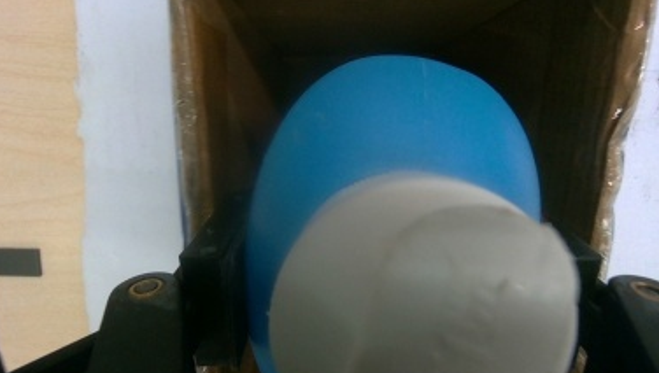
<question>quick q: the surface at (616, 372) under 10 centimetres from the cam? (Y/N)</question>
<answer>Y</answer>
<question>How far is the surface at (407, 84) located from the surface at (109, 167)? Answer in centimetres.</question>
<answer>Somewhere around 24 centimetres.</answer>
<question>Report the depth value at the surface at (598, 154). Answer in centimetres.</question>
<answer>Around 9 centimetres.</answer>
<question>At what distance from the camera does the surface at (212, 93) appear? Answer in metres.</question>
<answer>It's roughly 0.09 metres from the lens.</answer>
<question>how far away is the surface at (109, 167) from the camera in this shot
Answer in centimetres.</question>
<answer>The surface at (109, 167) sits about 26 centimetres away.</answer>
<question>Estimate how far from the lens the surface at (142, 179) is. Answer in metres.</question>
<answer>0.26 metres.</answer>
